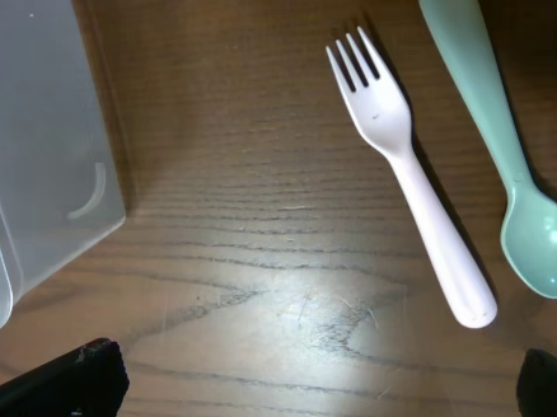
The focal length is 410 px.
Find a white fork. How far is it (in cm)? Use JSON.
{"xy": [374, 101], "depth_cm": 19.0}
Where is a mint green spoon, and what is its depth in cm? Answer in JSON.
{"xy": [538, 234], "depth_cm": 19.7}
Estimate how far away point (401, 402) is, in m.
0.245
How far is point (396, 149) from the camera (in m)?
0.195
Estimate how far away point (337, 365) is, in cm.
24.3
